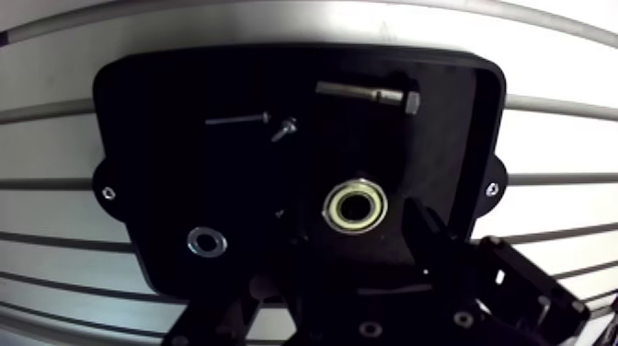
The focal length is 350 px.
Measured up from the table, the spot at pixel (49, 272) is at 0.0 centimetres.
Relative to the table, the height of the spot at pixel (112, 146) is 1.7 centimetres.
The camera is 16.6 centimetres above the table.
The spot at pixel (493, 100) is 1.7 centimetres above the table.
